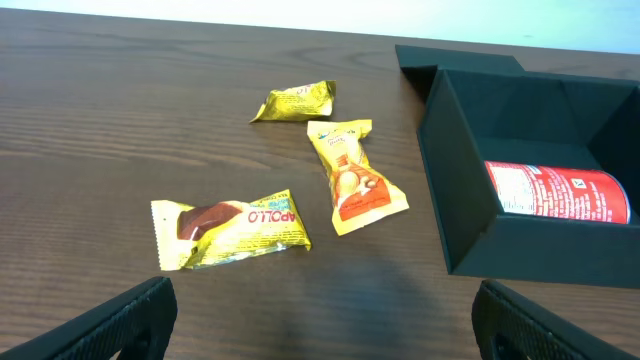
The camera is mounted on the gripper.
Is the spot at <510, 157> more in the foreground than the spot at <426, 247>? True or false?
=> False
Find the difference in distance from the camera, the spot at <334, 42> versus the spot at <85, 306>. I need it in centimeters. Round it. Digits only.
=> 32
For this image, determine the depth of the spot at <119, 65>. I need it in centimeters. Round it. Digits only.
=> 44
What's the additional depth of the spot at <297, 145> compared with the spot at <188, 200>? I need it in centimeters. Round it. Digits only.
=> 6
